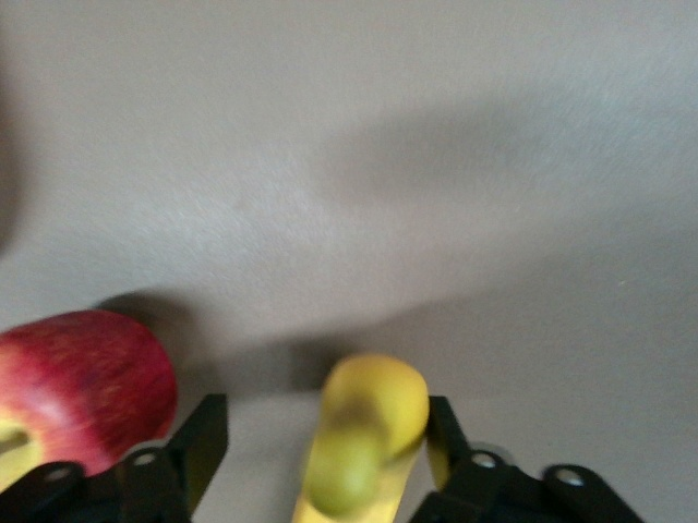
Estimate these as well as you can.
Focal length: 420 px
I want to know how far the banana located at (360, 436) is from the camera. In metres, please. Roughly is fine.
approximately 0.13 metres
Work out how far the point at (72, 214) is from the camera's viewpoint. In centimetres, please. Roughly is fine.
approximately 18 centimetres
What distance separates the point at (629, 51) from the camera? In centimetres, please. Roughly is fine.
approximately 15 centimetres
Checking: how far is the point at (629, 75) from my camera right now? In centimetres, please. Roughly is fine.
approximately 15 centimetres
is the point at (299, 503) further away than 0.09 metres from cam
yes
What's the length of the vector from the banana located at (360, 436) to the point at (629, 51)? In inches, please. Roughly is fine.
approximately 7 inches
